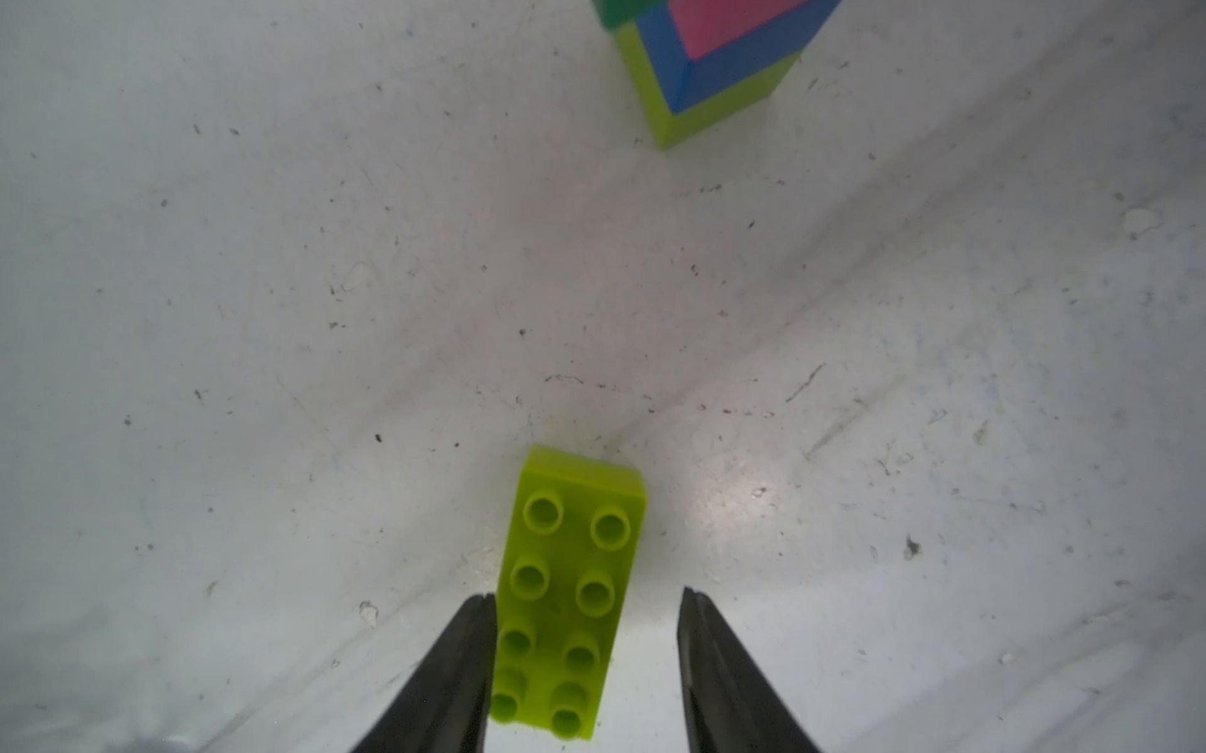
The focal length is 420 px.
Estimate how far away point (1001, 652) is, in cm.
11.9
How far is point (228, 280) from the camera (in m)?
0.118
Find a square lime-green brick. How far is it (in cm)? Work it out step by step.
Position in the image: (580, 500)
Opposite edges: (500, 580), (621, 608)
Size in pixels = sqrt((621 - 500)^2 + (608 - 580)^2) = 124 px
Physical size: about 2.9 cm
Distance = focal length * physical size / size in pixels = 420 * 2.9 / 124 = 9.8 cm
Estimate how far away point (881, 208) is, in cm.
10.7
